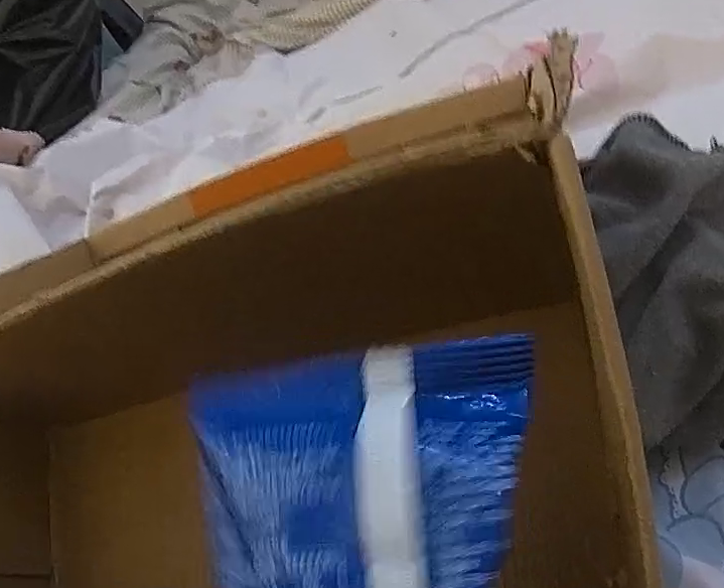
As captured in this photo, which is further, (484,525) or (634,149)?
(634,149)

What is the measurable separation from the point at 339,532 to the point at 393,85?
50.6 centimetres

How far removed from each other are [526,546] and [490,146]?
0.13 meters

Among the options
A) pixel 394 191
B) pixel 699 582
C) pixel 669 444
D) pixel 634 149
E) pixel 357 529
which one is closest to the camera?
pixel 357 529

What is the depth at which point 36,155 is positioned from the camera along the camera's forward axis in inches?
23.15

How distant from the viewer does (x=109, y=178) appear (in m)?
0.56

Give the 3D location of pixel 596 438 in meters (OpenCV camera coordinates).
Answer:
(0.080, 0.045, 0.195)

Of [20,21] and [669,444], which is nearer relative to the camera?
[669,444]

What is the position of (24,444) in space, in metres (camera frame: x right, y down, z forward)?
(-0.173, 0.070, 0.279)

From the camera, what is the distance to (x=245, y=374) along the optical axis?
25.5cm

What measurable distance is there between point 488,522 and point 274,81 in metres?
0.67

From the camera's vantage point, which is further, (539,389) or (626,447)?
(539,389)

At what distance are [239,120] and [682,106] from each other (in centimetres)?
44.6

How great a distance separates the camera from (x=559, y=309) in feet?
0.70

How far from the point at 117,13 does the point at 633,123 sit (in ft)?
3.98

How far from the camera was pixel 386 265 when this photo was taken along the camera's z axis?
0.18m

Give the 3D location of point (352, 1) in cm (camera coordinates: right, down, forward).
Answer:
(-0.6, -38.8, 75.1)

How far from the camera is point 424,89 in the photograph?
1.658 feet

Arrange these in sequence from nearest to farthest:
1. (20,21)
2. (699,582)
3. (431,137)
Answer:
(699,582), (431,137), (20,21)

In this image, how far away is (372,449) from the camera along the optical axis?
0.10m

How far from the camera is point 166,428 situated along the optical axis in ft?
0.87

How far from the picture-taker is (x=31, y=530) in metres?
0.26

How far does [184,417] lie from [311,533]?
179 mm
